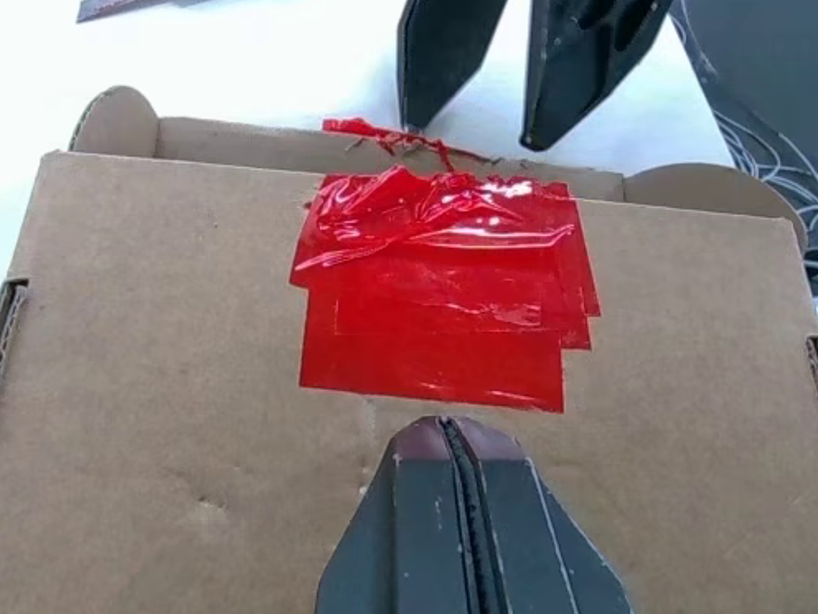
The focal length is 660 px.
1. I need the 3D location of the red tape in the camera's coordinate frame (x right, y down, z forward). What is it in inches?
(0.4, -0.7, 4.7)
